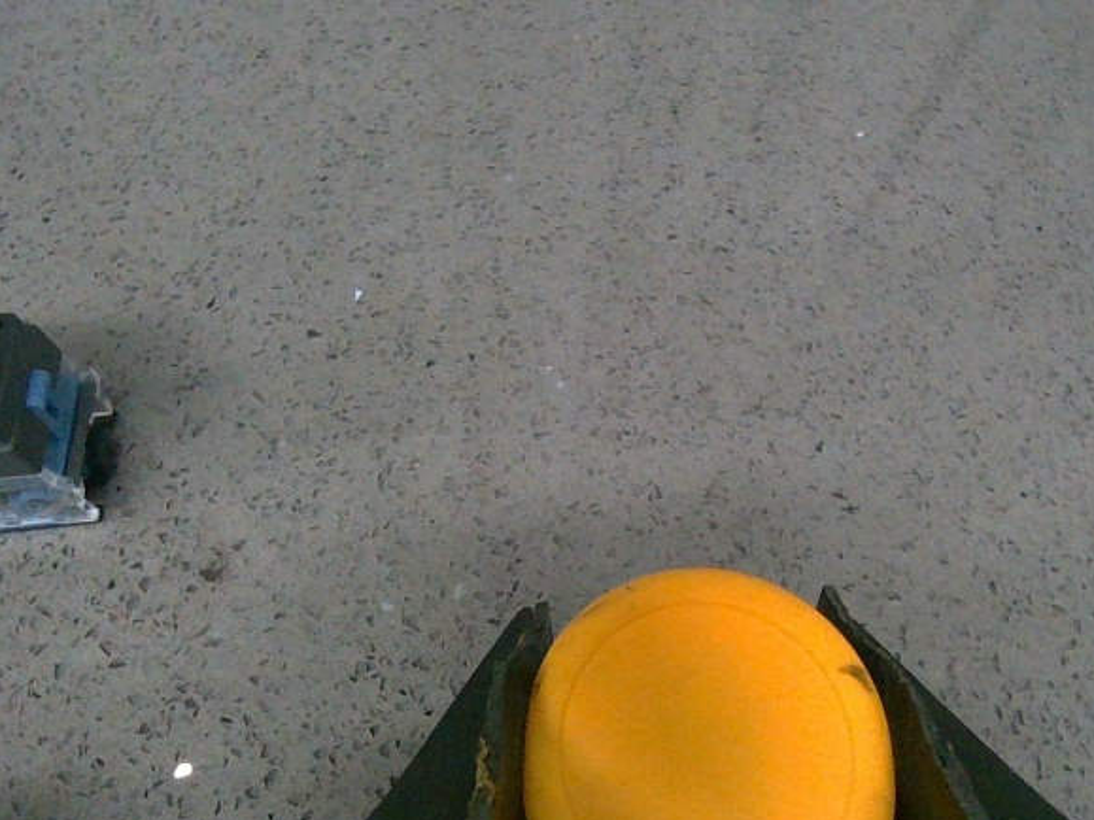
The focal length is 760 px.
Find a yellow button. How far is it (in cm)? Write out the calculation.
Location: (707, 745)
Edges: (528, 737), (887, 737)
Apparent size = 887 - 528 = 359 px
Physical size ≈ 3.5 cm
Distance = focal length · physical size / apparent size = 760 · 3.5 / 359 = 7.4 cm
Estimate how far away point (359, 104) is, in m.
0.24
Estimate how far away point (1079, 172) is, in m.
0.27
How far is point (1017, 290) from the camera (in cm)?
23.2
